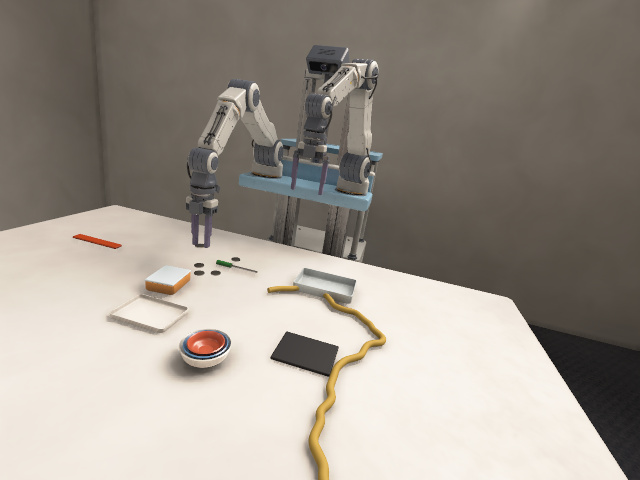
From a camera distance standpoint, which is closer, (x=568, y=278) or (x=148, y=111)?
(x=568, y=278)

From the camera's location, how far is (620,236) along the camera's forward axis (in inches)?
91.07

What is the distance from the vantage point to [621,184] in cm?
222.4

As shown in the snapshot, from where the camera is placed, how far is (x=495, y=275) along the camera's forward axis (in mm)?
2598

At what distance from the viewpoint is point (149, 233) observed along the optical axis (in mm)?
1230

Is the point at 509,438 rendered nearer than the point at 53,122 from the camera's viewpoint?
Yes

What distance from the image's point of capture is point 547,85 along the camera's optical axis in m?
2.166

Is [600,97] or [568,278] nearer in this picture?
[600,97]

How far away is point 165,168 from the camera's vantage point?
304.3cm

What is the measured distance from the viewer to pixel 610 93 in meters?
2.099

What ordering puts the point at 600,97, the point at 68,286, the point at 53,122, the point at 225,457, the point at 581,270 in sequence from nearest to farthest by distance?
1. the point at 225,457
2. the point at 68,286
3. the point at 600,97
4. the point at 581,270
5. the point at 53,122

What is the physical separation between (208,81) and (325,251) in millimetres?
1981

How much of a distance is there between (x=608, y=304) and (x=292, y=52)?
3.021 meters

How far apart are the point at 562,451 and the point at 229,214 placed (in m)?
2.805

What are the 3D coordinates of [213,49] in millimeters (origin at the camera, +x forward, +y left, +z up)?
(2625, 846, 1513)

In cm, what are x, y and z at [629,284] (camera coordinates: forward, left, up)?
(238.6, -223.6, -32.1)

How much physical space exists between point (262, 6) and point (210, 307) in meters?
2.494

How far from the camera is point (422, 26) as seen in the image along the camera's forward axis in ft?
7.350

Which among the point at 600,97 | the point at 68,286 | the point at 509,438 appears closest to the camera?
the point at 509,438

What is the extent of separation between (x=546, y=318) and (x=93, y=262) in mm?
2990

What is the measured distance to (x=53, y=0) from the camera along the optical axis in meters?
2.471

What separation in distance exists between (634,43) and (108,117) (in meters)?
3.984

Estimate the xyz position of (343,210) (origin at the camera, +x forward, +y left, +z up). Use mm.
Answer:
(1528, -109, 136)
